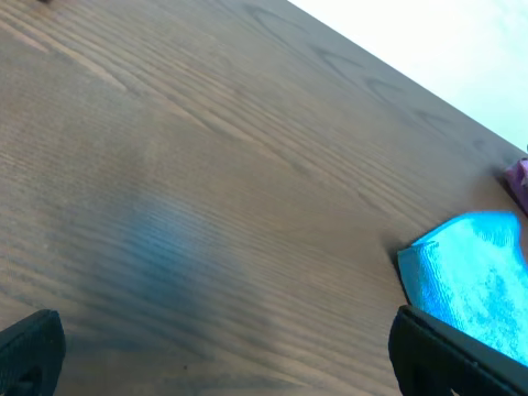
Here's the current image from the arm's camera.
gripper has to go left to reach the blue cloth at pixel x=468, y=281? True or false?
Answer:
false
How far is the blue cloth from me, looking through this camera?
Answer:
Depth: 34.6 centimeters.
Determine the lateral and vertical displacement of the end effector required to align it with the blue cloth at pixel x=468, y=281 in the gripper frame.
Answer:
Go 24.3 centimeters to the right and 15.3 centimeters down.
